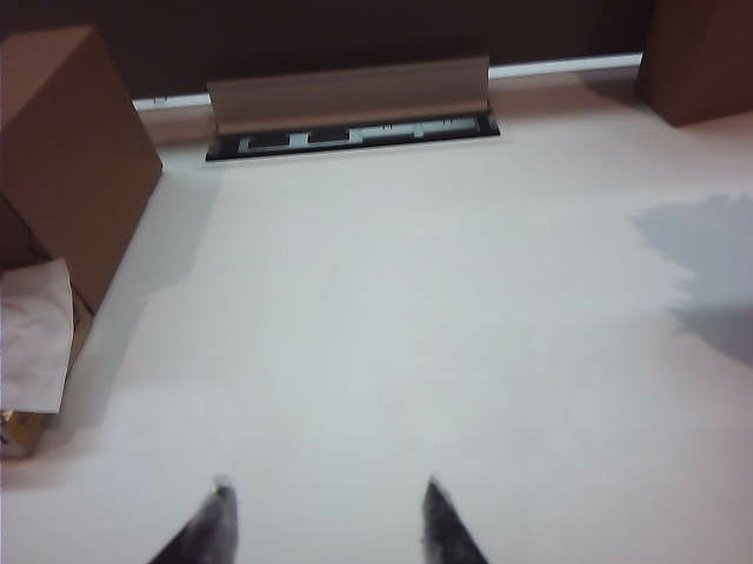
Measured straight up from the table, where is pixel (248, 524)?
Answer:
0.0 cm.
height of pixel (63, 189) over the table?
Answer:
10.8 cm.
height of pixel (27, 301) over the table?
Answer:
6.4 cm.
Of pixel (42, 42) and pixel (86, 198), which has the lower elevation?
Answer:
Pixel (86, 198).
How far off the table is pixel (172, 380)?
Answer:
0.0 cm.
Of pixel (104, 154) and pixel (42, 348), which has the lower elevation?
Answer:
Pixel (42, 348).
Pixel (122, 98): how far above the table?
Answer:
10.8 cm.
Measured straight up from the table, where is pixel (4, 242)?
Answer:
9.9 cm.
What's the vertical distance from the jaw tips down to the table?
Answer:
28.1 cm.
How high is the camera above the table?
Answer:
37.5 cm.
